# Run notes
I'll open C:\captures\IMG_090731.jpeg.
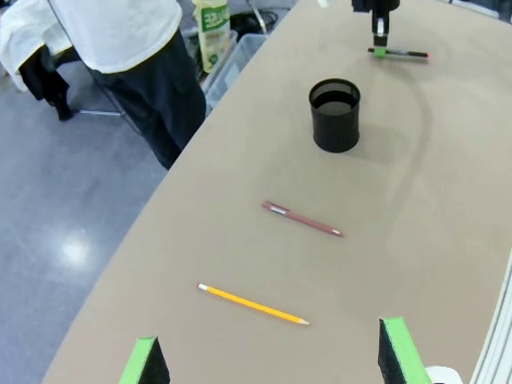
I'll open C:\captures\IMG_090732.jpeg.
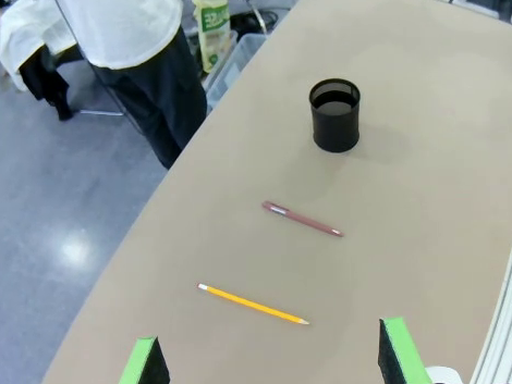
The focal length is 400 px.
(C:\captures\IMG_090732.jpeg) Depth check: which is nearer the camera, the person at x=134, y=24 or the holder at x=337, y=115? holder
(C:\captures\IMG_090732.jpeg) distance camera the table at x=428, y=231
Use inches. 23.0
